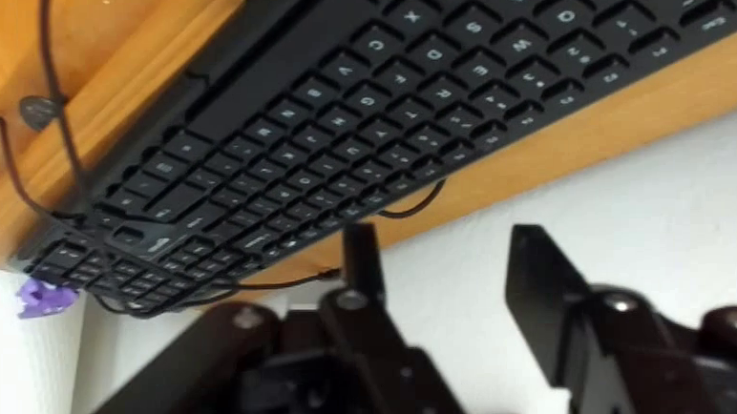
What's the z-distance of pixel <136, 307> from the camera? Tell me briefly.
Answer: Roughly 52.0 cm.
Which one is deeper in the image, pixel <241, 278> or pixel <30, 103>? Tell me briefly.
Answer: Looks like pixel <241, 278>.
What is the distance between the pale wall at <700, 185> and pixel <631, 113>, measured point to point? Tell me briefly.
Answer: Somewhere around 6.5 cm.
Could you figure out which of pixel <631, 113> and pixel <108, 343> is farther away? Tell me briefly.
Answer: pixel <108, 343>
